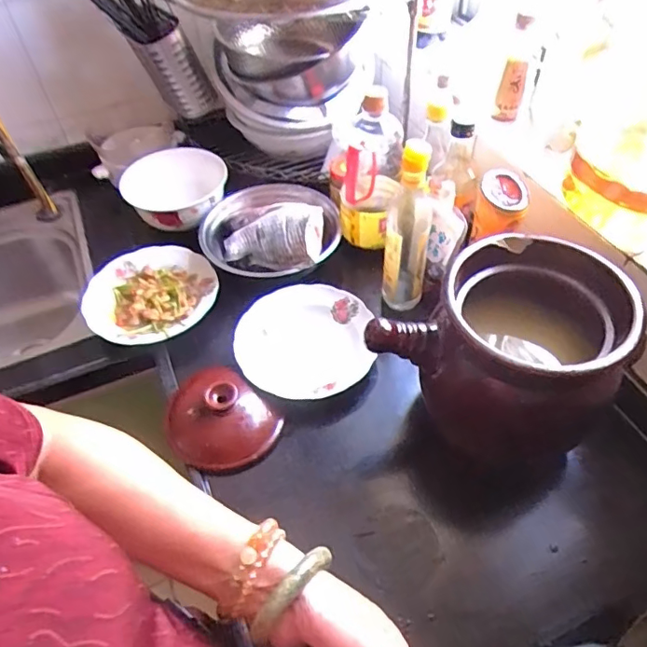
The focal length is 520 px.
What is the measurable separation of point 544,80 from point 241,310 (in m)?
0.538

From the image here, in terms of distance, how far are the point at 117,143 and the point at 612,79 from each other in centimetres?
89.5

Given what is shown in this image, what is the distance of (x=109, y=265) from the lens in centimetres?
86.6

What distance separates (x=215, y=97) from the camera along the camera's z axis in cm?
98.2

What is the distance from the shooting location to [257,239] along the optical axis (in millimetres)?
851

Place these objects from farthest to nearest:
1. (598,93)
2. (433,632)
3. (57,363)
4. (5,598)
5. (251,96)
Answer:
1. (251,96)
2. (57,363)
3. (598,93)
4. (433,632)
5. (5,598)

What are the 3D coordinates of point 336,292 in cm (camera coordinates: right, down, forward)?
(1.9, -4.7, 79.0)

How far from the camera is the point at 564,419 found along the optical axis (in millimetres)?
584

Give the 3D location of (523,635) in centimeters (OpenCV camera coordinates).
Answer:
(20.5, 31.9, 53.3)

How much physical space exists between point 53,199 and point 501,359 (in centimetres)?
101.0

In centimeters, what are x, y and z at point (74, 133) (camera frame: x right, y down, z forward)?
(-52.7, -40.1, 110.0)

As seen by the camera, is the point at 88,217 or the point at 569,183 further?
the point at 88,217

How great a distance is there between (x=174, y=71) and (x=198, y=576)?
34.24 inches

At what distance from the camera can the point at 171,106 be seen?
3.459 feet

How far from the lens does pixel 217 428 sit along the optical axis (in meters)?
0.656

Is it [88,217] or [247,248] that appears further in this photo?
[88,217]

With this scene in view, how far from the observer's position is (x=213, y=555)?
370 millimetres

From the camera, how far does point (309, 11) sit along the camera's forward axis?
69.8 centimetres

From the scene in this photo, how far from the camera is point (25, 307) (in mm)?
1147

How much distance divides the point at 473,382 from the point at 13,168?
3.266 ft

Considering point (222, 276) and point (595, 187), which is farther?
point (222, 276)

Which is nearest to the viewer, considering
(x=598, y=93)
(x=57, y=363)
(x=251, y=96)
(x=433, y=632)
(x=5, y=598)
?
(x=5, y=598)

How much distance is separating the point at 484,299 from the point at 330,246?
0.276 metres
